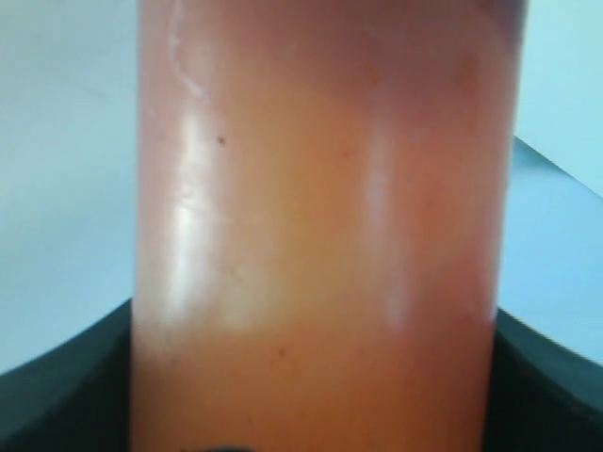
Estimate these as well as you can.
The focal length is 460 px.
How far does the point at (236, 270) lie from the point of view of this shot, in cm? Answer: Roughly 7.3 centimetres.
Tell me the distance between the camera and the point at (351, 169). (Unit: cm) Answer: The point at (351, 169) sits about 7.0 centimetres away.
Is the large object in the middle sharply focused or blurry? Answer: Somewhat blurry
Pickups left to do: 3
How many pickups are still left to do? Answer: 3 pickups
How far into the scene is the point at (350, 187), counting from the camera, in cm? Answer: The depth is 7.1 centimetres.
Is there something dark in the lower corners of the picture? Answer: Yes, there are dark shapes at the bottom left and bottom right.
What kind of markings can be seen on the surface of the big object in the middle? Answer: A few small dark specks
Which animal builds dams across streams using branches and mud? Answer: Beavers build dams across streams with branches and mud.
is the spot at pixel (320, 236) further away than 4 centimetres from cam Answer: yes
